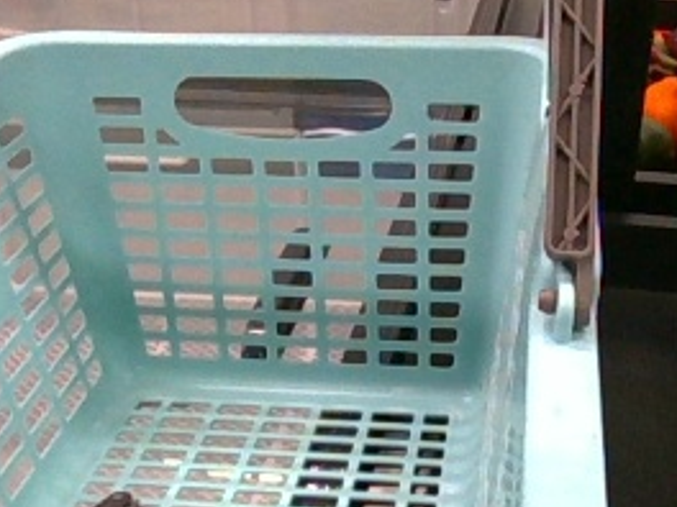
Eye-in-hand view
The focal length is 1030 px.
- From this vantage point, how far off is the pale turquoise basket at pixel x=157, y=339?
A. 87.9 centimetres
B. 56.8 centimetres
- B
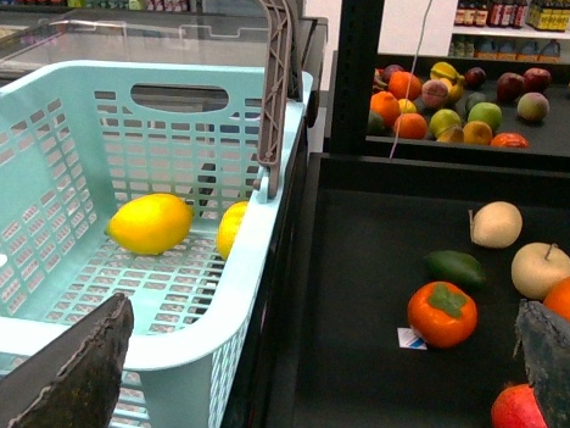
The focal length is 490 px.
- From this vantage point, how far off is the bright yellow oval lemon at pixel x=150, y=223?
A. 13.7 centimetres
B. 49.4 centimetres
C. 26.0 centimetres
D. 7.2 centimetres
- B
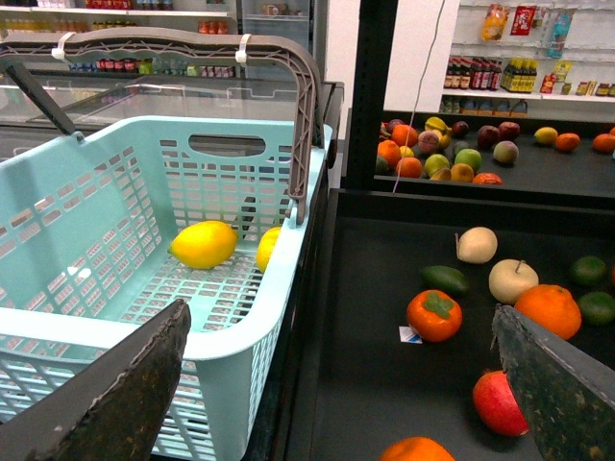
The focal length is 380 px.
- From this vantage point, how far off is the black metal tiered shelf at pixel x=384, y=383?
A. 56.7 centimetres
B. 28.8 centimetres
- A
